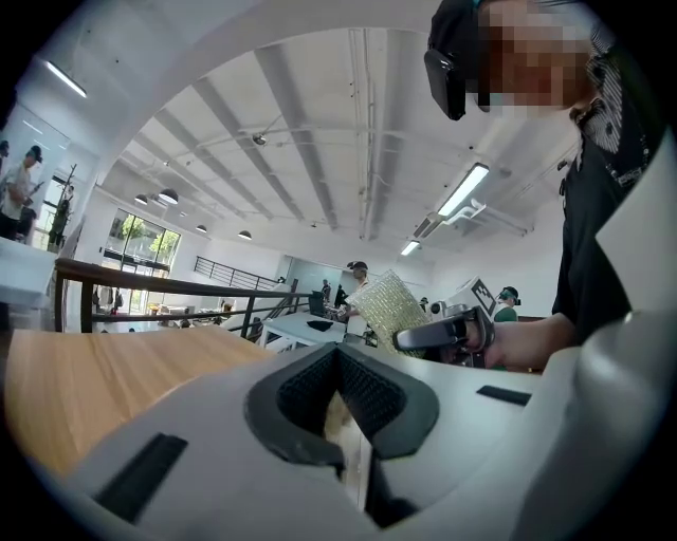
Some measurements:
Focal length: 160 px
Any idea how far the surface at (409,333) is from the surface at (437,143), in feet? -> approx 9.3 ft
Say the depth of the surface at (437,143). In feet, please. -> That's 5.7 ft.
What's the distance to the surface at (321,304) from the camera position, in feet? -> 12.3 ft or so.
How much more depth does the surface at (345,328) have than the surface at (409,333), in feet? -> It's 6.4 ft farther away.
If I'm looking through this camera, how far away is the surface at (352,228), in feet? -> Around 20.7 ft.
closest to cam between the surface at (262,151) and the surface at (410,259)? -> The surface at (262,151), I think.
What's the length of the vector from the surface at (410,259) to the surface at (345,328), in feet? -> Best guess: 15.7 ft.
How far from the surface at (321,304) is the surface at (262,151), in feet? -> roughly 13.1 ft
